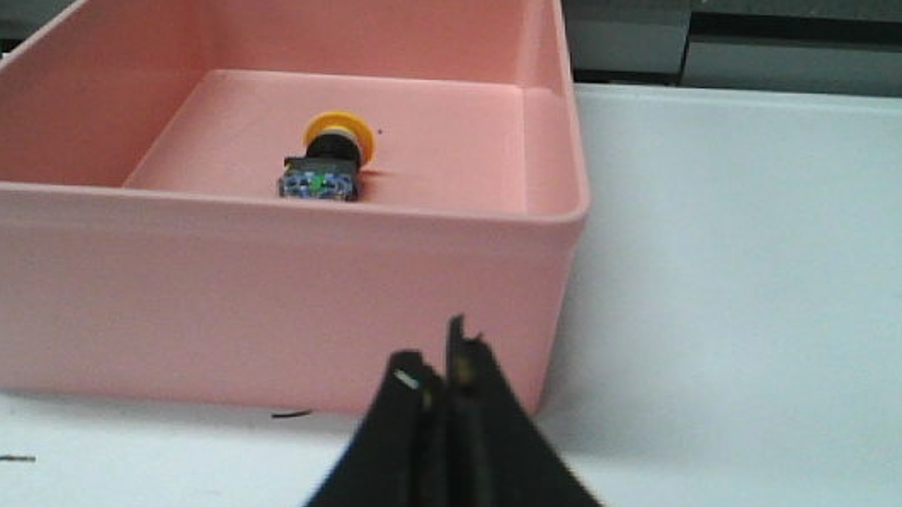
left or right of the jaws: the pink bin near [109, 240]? left
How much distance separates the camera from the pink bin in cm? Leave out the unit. 28.3
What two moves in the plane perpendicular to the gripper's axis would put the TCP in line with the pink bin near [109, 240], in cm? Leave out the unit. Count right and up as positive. (-11.1, -4.7)
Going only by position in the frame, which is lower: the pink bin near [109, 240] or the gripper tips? the gripper tips
